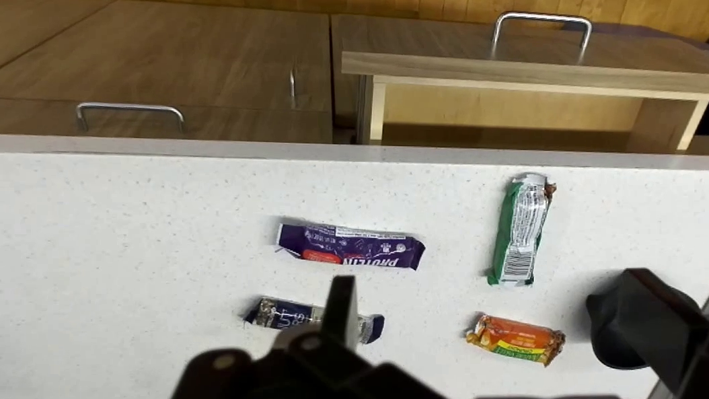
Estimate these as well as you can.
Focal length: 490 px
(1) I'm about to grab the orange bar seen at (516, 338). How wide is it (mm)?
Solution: Probably around 44 mm.
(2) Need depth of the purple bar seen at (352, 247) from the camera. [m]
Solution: The purple bar seen at (352, 247) sits about 0.484 m away.
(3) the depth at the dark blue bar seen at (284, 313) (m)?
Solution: 0.536 m from the camera.
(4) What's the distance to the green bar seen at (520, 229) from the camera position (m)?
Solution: The green bar seen at (520, 229) sits about 0.494 m away.
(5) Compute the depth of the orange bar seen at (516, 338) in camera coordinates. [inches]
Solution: About 23.5 in.
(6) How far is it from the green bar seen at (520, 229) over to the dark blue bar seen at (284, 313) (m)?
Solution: Just about 0.266 m.
